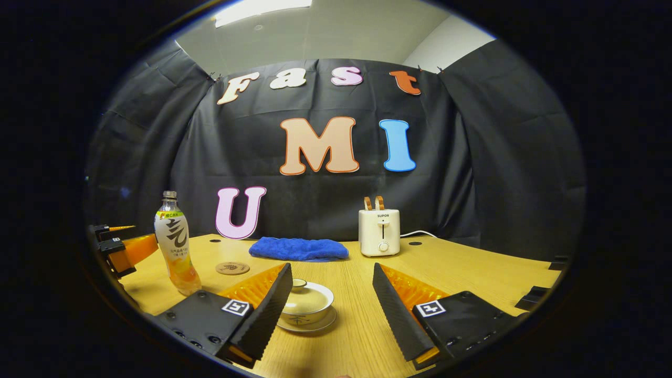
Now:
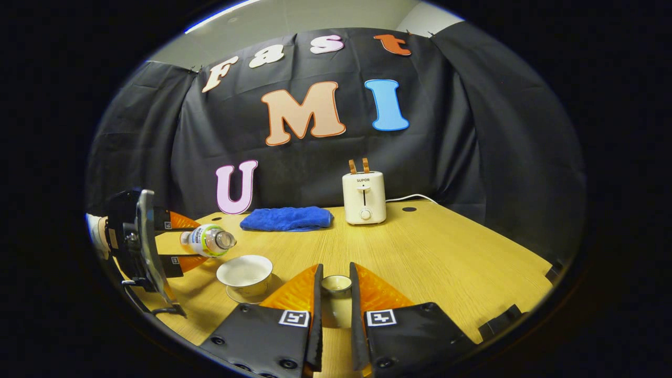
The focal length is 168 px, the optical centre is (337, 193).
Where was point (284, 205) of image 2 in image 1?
[293, 236]
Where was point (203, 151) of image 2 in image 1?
[207, 168]
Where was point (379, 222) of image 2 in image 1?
[394, 254]
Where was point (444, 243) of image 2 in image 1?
[459, 266]
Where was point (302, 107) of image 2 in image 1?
[320, 140]
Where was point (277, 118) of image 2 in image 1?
[294, 148]
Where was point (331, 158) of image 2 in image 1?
[342, 194]
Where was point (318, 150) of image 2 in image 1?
[331, 185]
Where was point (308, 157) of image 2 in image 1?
[320, 191]
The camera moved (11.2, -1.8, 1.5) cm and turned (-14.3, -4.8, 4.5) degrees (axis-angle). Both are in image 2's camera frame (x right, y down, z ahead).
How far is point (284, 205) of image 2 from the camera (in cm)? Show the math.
Match in image 1: (293, 236)
Lens distortion: too large to triangulate
Estimated depth: about 85.0 cm
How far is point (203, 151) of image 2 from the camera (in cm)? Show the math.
Match in image 1: (207, 168)
Lens distortion: too large to triangulate
Estimated depth: about 80.4 cm
